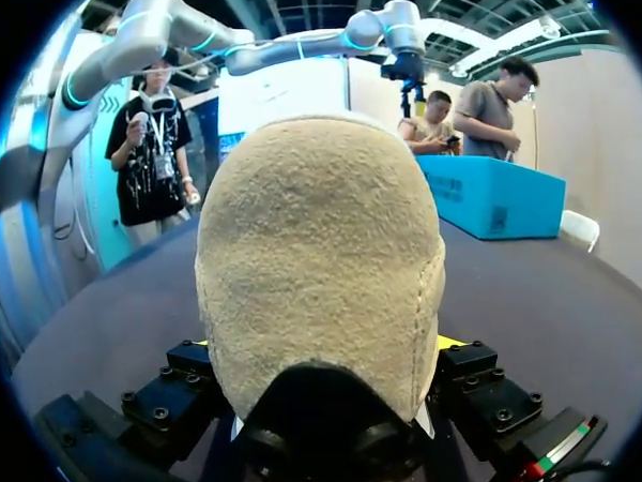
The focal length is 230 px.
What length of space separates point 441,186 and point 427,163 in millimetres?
90

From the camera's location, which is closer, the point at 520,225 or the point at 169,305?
the point at 169,305

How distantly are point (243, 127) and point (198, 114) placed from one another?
33.55 inches

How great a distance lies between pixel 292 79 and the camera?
149.6 cm

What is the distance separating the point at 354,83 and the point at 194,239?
74.46 inches

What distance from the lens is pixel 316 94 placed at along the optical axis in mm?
1564

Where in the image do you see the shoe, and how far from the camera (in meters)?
(318,255), 0.051 meters

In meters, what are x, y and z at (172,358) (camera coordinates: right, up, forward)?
(-0.060, -0.045, 0.066)

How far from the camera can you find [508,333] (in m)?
0.120

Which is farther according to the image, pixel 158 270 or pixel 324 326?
pixel 158 270

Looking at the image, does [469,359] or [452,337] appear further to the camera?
[452,337]

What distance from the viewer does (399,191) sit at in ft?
0.175

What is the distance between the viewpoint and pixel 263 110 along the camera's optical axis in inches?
61.99

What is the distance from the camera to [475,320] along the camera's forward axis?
145 mm

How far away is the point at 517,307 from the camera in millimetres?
145

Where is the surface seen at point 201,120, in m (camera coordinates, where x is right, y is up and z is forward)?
(-1.279, 1.283, 1.904)

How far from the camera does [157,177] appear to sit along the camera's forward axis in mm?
857

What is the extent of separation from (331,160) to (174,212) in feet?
4.102
